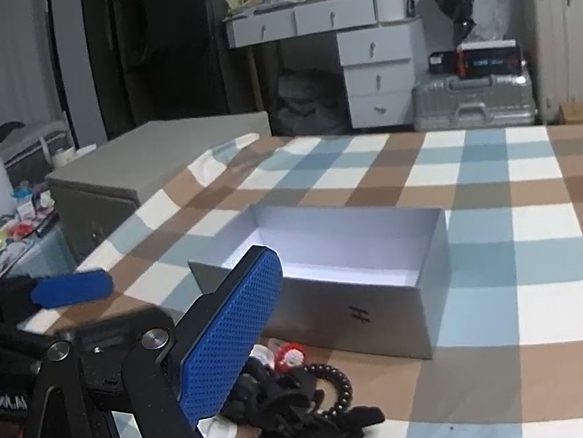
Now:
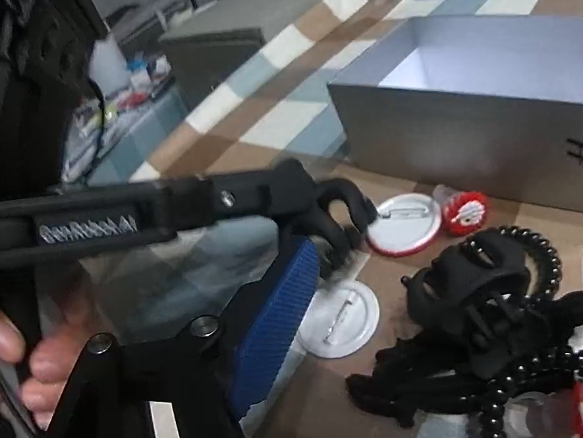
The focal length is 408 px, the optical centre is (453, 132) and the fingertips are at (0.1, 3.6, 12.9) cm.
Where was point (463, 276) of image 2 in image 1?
[272, 394]
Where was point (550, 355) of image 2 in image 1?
out of view
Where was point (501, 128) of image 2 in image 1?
[309, 299]
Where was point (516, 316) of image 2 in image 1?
[307, 420]
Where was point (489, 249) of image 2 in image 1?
[294, 378]
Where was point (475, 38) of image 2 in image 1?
[298, 223]
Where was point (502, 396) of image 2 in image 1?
out of view
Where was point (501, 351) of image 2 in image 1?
out of view
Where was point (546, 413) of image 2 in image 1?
out of view
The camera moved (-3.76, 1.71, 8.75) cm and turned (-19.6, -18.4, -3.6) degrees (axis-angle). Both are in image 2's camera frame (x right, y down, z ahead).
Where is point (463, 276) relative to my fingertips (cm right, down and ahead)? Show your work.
In image 1: (272, 394)
Lens distortion: too large to triangulate
Depth by eye ≈ 13.2 cm
Right of the camera ≈ 0.3 cm
Down from the camera ≈ 4.9 cm
Offset = (right, down, depth) - fingertips = (0.3, 4.9, 13.2) - (0.1, 3.6, 12.9) = (0.2, 1.3, 0.3) cm
Would closing now pinch that exact spot? maybe
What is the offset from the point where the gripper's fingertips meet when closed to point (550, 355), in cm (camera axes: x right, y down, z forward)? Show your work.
In image 1: out of view, so can't triangulate
Depth by eye ≈ 12.3 cm
Right of the camera ≈ 3.3 cm
Down from the camera ≈ 7.7 cm
Offset = (right, down, depth) - fingertips = (3.3, 7.7, 12.3) - (0.1, 3.6, 12.9) = (3.2, 4.1, -0.6) cm
Would closing now pinch that exact spot? no
